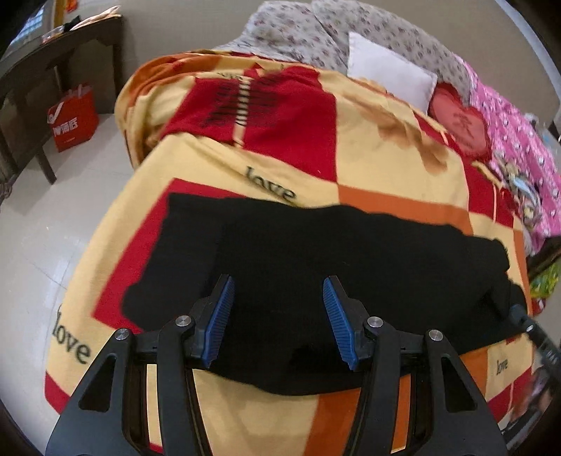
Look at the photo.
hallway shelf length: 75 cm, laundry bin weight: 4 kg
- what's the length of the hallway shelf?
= The hallway shelf is 75 cm long.
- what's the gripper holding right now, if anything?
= nothing that I can see
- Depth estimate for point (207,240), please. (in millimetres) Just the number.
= 149
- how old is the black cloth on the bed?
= I can't tell the black cloth's age from a photo.
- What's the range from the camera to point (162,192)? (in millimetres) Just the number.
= 188
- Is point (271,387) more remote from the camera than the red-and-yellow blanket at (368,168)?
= no
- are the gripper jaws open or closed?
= open
